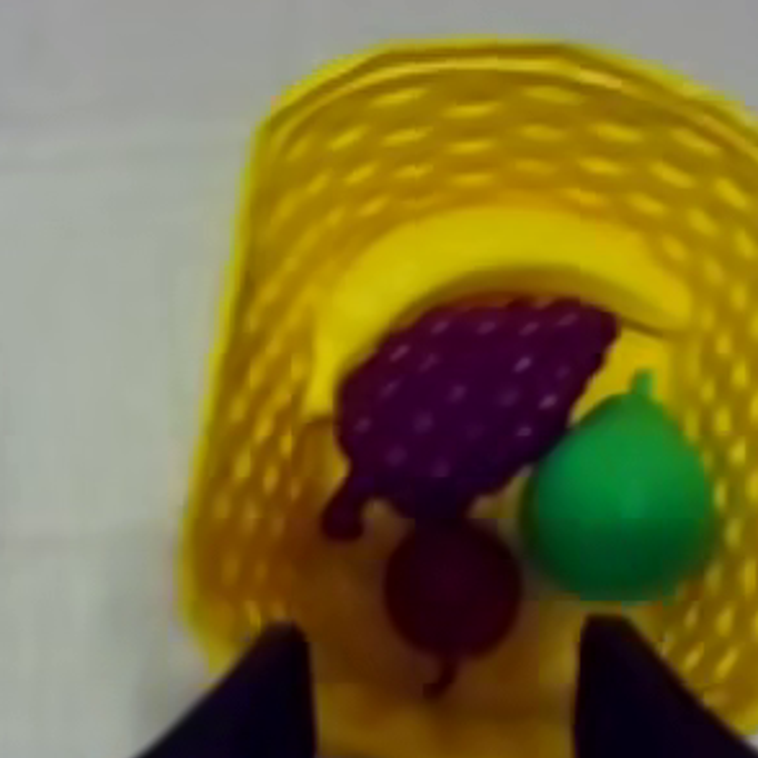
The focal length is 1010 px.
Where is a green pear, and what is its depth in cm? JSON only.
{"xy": [614, 504], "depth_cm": 31.4}
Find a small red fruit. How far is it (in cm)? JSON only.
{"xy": [449, 583], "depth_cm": 33.7}
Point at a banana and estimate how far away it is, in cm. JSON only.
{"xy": [467, 272], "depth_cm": 35.3}
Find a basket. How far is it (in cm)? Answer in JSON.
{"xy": [725, 277], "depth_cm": 35.4}
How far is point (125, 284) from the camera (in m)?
0.380
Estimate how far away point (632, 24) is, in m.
0.429
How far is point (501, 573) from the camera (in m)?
0.341
